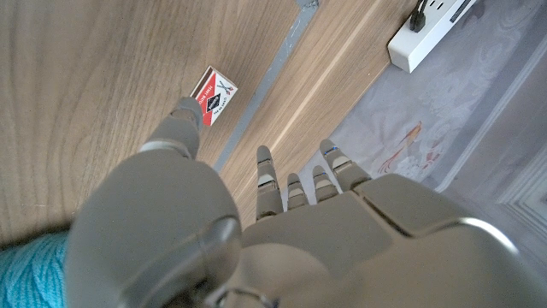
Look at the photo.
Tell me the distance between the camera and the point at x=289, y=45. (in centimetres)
22.9
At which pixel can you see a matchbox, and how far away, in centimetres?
x=215, y=92, 20.2 centimeters
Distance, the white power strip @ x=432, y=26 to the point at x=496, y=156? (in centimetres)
21.3
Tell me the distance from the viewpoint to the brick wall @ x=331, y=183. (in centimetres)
Not in the image
